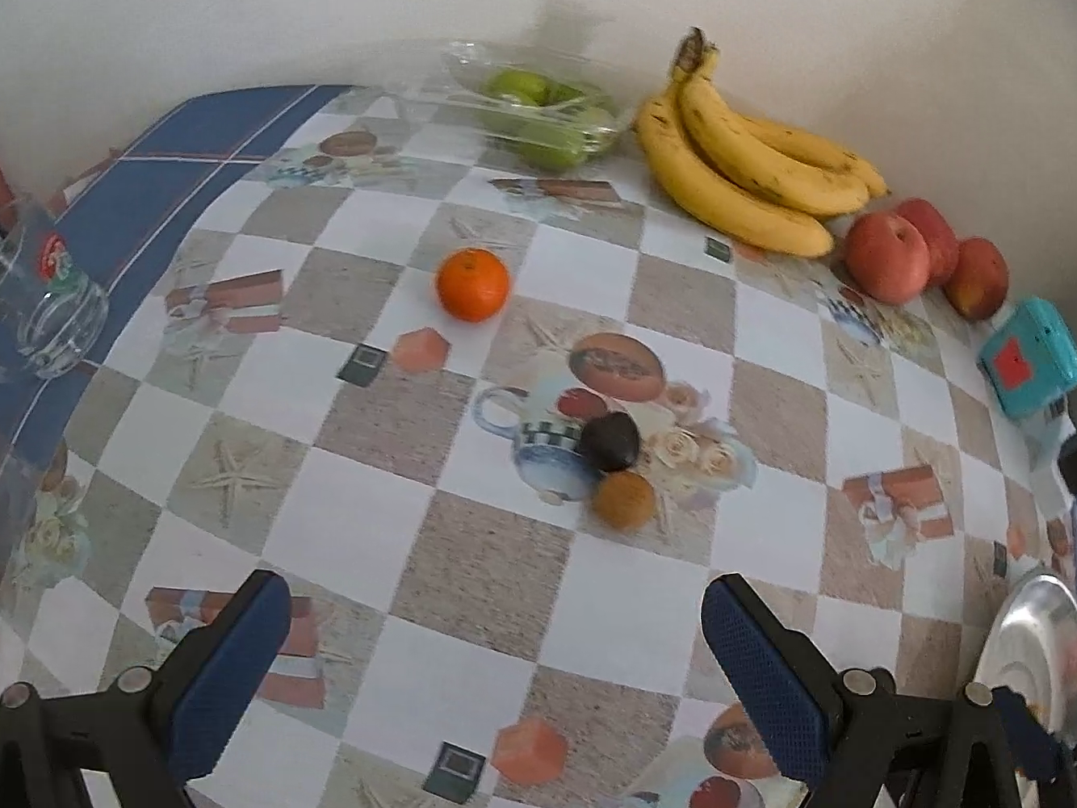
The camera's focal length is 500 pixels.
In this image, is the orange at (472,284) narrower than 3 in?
yep
